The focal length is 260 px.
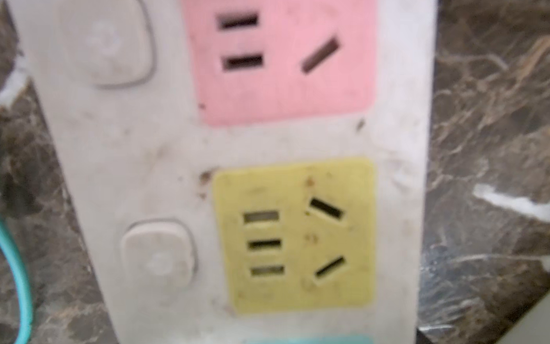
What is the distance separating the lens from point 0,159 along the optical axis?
85 mm

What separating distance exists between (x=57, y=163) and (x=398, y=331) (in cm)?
11.0

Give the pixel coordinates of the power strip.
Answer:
(160, 152)

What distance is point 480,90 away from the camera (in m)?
0.075

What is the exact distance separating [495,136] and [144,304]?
10.5cm

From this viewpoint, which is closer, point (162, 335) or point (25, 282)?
point (162, 335)

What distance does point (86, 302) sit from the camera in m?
0.098

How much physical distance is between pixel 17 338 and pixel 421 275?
6.27 inches

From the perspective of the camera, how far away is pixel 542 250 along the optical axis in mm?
88

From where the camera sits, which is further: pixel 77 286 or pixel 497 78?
pixel 77 286

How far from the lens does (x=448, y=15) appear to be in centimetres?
7.1

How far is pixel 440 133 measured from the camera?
0.079m

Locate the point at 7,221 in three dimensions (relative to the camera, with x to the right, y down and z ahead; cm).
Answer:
(-9.4, 1.6, 9.1)

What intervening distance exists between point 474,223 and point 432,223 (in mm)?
14

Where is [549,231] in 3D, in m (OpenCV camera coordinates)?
(0.091, 0.019, 0.086)

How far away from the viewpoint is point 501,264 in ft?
0.294

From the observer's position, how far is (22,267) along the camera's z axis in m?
0.091
